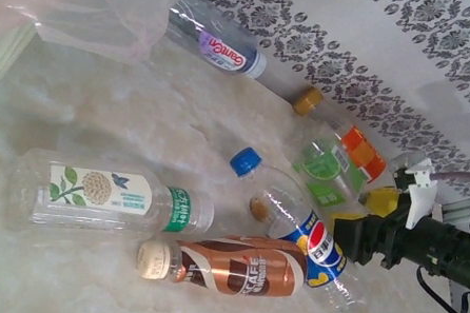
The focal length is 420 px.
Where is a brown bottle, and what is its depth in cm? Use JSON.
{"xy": [234, 265], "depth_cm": 37.5}
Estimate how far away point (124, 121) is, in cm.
39.5
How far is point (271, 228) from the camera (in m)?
0.462
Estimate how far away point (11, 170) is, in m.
0.317
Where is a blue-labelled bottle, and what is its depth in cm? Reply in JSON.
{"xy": [278, 204], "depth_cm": 46.0}
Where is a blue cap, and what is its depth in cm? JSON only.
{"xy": [248, 159], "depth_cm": 43.2}
